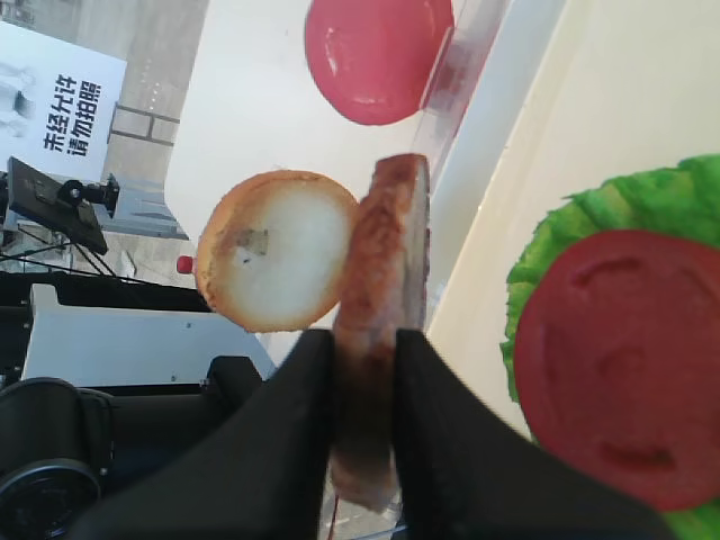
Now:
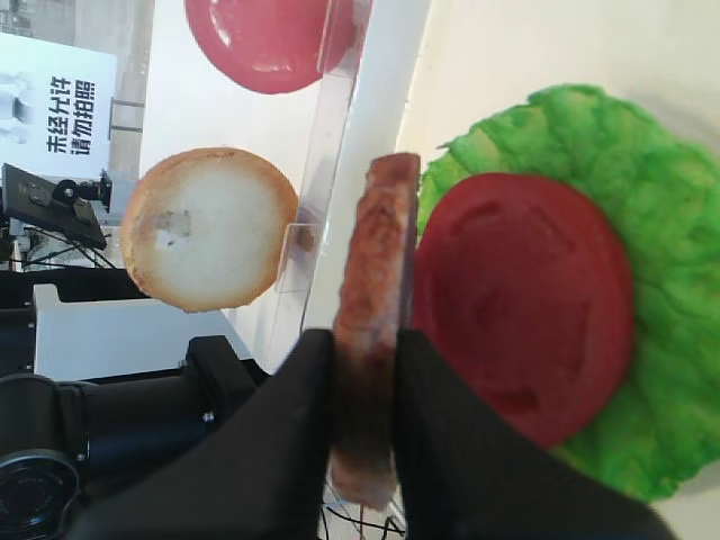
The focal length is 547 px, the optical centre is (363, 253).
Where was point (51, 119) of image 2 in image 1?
[51, 117]
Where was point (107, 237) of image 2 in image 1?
[109, 243]
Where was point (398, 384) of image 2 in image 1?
on the gripper
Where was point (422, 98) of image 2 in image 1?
[522, 146]
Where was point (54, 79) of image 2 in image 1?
[60, 77]
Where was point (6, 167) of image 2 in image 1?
[12, 160]
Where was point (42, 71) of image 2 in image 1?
[49, 68]
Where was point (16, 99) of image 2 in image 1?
[19, 93]
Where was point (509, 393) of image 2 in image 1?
[639, 450]
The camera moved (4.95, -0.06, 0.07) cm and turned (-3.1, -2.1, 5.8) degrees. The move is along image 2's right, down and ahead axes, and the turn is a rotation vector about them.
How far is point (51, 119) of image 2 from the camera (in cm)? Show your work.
Same point in image 1: (51, 117)
Lens distortion: small
With the camera's turn undone = (51, 117) rotated by (3.1, 2.1, -5.8) degrees = (60, 120)
Disparity in x = 60 − 51 = 9 px, too small to triangulate
Depth ≈ 301.6 cm
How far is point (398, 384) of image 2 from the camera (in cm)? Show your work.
Same point in image 1: it moves with the camera, so can't triangulate
Depth ≈ 10.5 cm
